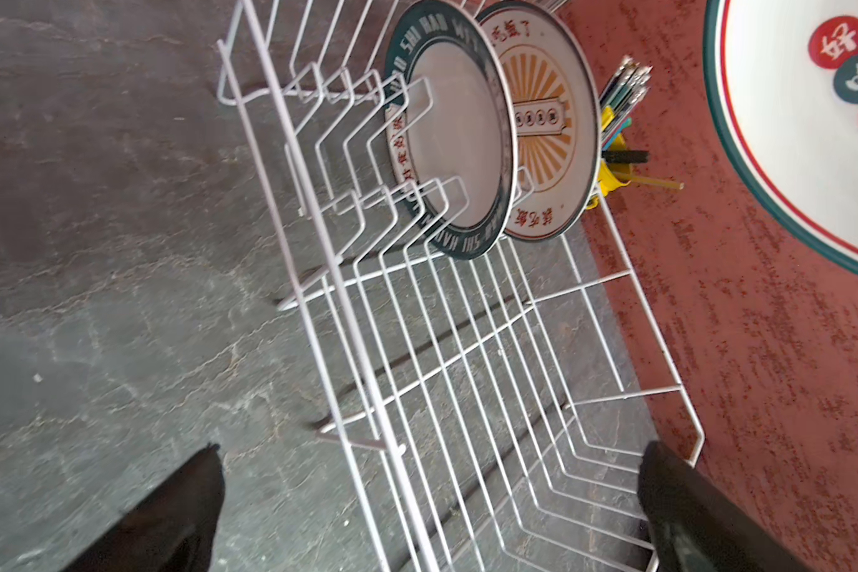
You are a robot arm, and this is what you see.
<question>Lateral avoidance of the dish rack near <488, 424>: which direction should the gripper move?</question>
<answer>left</answer>
<question>In the frame, which way do you look from the dish rack near <488, 424> to find the lettered plate near <450, 138>: down or up?</question>
<answer>up</answer>
<question>From the camera's view, is my hand to the right of the lettered plate near <450, 138>?</question>
<answer>no</answer>
<question>After the gripper moves 0.4 m in its pointing direction, are the fingertips beyond the point level with the lettered plate near <450, 138>?</question>
<answer>yes</answer>
